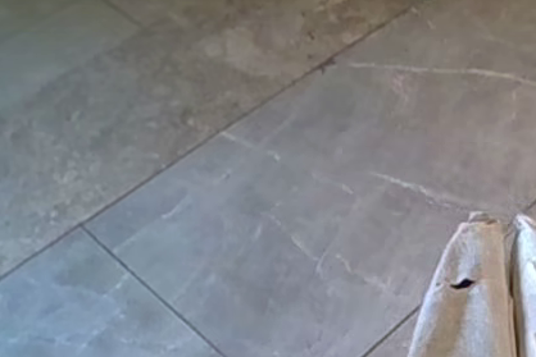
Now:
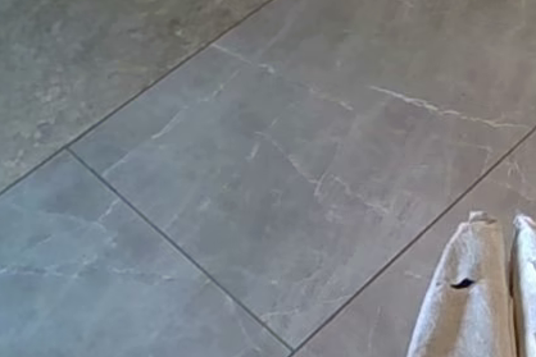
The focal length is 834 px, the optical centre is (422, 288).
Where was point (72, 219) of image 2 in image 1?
[83, 292]
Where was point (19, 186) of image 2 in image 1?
[34, 261]
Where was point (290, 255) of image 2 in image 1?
[291, 327]
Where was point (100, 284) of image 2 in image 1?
[108, 353]
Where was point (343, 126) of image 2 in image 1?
[343, 207]
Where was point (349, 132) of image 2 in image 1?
[349, 213]
